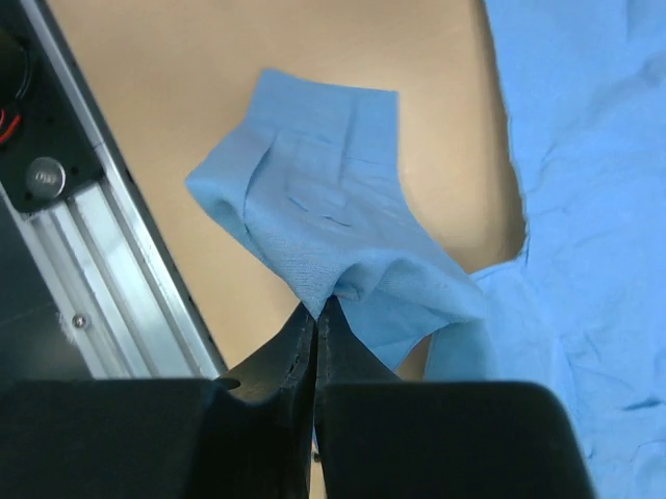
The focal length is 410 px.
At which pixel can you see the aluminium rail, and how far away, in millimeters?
[116,261], 273 millimeters

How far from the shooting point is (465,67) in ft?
0.874

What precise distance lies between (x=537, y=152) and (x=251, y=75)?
189 millimetres

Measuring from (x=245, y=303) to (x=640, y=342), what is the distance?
25.2 centimetres

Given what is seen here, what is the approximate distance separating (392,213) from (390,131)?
0.056m

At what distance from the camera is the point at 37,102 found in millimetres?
272

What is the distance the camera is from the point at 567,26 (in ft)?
0.810

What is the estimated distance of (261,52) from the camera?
0.275 meters

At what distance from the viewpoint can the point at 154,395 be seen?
33 mm

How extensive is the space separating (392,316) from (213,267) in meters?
0.126

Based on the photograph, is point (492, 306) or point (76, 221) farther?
point (76, 221)

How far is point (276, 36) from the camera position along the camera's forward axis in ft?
0.899

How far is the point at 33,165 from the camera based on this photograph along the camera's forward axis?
0.893 ft

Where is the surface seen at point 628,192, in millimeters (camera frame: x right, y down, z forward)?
(179, -34, 250)

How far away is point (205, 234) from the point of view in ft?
0.911

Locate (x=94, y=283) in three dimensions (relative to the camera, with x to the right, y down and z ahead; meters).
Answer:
(-0.161, 0.023, 0.274)
